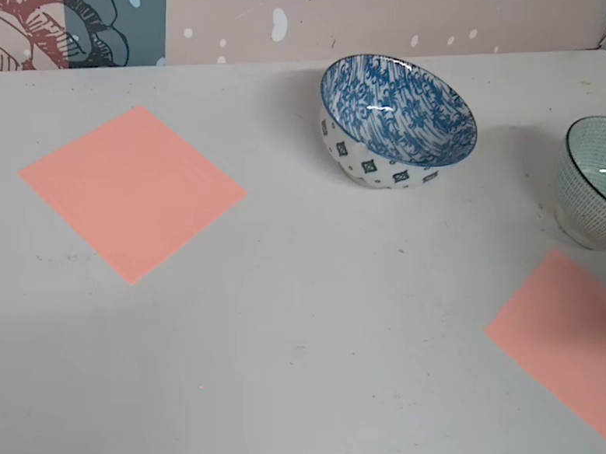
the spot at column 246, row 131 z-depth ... 0.435 m
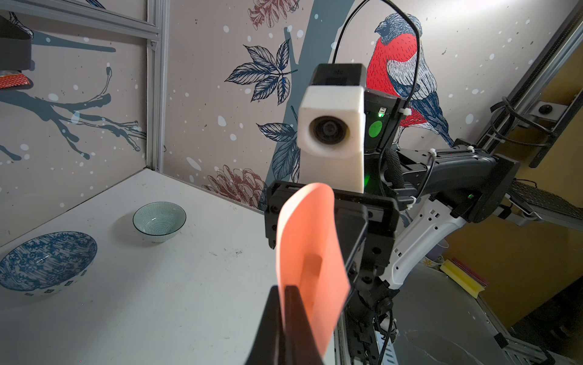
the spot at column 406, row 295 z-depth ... 0.641 m
